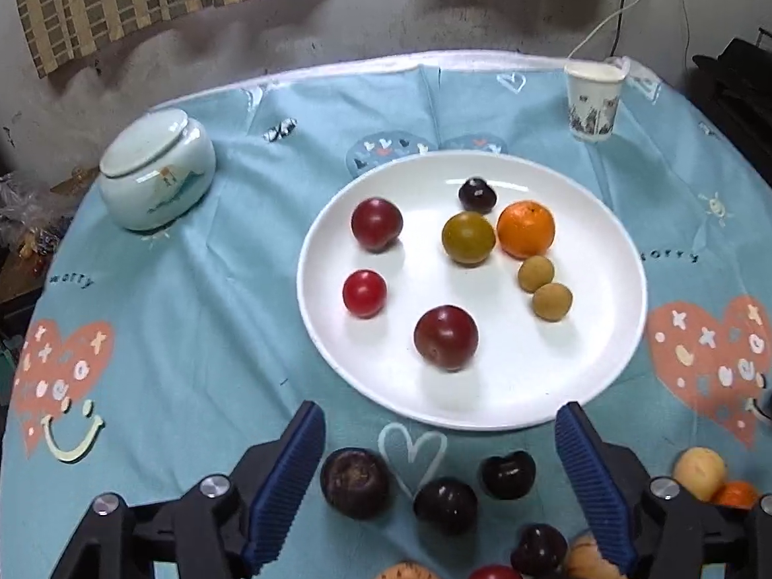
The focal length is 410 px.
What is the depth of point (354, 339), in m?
0.270
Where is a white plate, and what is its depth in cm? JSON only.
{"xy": [531, 366], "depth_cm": 26.6}
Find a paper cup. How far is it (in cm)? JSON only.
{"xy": [594, 86], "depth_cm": 37.5}
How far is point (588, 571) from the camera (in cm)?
17.3
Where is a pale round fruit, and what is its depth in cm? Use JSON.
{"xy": [535, 273], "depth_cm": 28.6}
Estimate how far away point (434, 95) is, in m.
0.467
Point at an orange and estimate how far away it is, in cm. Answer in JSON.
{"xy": [524, 222], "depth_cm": 29.6}
